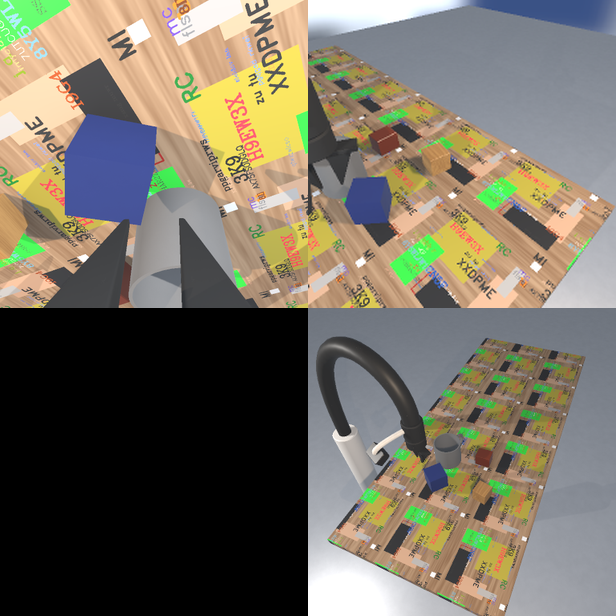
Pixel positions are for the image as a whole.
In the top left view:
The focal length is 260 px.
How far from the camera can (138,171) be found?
169 millimetres

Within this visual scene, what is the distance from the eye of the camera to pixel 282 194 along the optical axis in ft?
0.82

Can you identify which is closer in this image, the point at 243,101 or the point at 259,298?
the point at 243,101

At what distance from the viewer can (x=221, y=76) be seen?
0.19 m

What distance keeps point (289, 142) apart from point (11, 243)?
0.885ft

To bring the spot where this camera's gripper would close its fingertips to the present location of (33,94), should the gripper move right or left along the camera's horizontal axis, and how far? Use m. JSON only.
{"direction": "left", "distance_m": 0.091}

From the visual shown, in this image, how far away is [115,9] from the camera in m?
0.17

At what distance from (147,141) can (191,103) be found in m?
0.05

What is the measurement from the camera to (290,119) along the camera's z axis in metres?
0.20

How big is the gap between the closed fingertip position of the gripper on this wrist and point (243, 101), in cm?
12.2

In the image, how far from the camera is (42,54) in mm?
185

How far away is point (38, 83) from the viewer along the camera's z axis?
19.7 cm

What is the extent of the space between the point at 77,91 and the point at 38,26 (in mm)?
46

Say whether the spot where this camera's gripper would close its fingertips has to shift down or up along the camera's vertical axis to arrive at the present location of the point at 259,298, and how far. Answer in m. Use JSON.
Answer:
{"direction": "down", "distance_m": 0.174}

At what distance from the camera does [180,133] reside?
0.706 ft

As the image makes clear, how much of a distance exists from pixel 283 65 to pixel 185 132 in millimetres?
88

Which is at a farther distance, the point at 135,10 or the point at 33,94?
the point at 33,94

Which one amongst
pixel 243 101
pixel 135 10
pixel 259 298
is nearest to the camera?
pixel 135 10

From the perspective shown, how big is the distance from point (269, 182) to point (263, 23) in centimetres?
14.1

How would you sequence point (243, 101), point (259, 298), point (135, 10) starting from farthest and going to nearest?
point (259, 298) → point (243, 101) → point (135, 10)

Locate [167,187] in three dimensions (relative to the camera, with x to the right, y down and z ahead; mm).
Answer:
(13, 32, 249)

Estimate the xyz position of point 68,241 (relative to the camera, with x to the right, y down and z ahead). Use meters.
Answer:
(-0.095, 0.099, 0.299)

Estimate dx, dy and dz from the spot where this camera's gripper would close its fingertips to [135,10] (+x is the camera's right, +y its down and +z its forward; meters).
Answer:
(-0.012, -0.124, 0.039)

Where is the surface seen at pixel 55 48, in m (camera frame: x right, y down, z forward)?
(-0.067, -0.072, 0.182)

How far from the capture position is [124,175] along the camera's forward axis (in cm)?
17.1

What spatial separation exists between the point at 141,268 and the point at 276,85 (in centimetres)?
17.1
